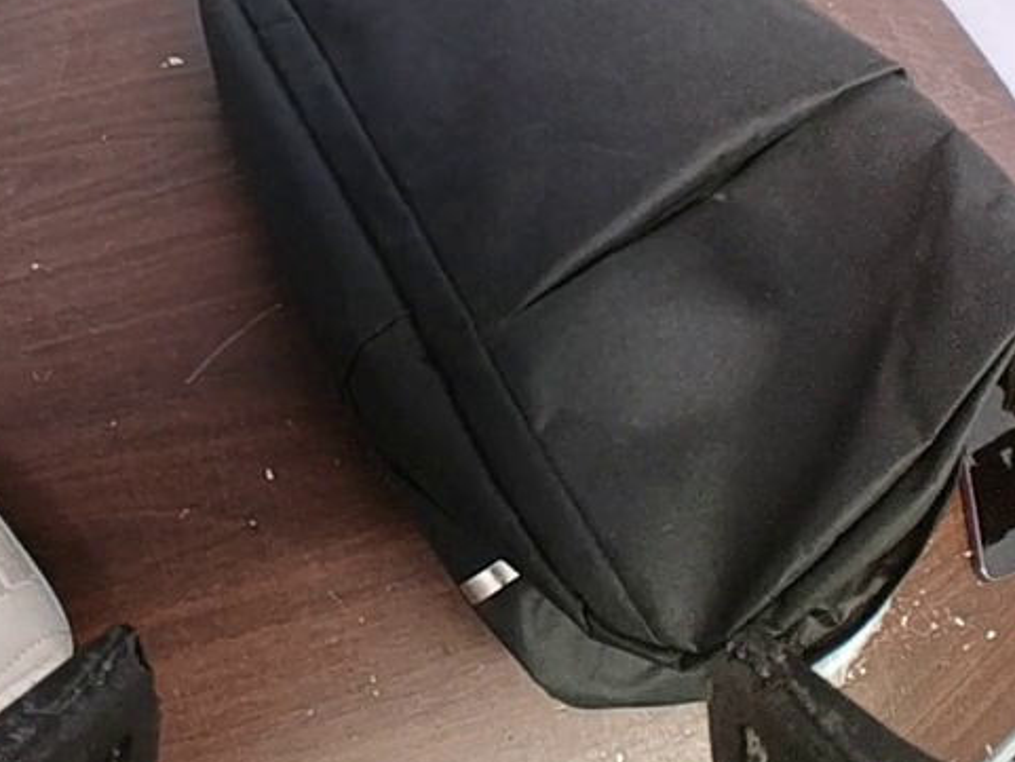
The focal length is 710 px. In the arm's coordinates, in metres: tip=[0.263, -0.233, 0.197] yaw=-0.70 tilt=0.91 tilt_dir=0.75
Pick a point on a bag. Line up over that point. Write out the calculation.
Bag: pixel (669, 296)
Where the gripper would land: (360, 658)
Error right in the picture ≈ 0.075 m
Error up in the picture ≈ 0.096 m
Picture right, in the arm's axes = (cos(yaw), sin(yaw)) = (cos(-0.70), sin(-0.70)) = (0.765, -0.644)
Picture up, in the arm's axes = (-sin(yaw), cos(yaw)) = (0.644, 0.765)
Move = error right · picture right + error up · picture up = 0.075 · (0.765, -0.644) + 0.096 · (0.644, 0.765) = (0.119, 0.025) m
Target = tip + move = (0.263, -0.233) + (0.119, 0.025) = (0.382, -0.208) m
Length of the move = √(0.119² + 0.025²) = 0.122 m
Lined up to begin with (within 0.02 m)? 0.122 ≥ 0.02, so no
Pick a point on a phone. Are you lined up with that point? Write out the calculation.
Phone: pixel (997, 488)
Where the gripper would land: (360, 658)
Error right in the picture ≈ 0.372 m
Error up in the picture ≈ 0.060 m
Picture right, in the arm's axes = (cos(yaw), sin(yaw)) = (cos(-0.70), sin(-0.70)) = (0.765, -0.644)
Picture up, in the arm's axes = (-sin(yaw), cos(yaw)) = (0.644, 0.765)
Move = error right · picture right + error up · picture up = 0.372 · (0.765, -0.644) + 0.060 · (0.644, 0.765) = (0.323, -0.194) m
Target = tip + move = (0.263, -0.233) + (0.323, -0.194) = (0.586, -0.427) m
Length of the move = √(0.323² + (-0.194)²) = 0.377 m
Lined up (within 0.02 m)? 0.377 ≥ 0.02, so no
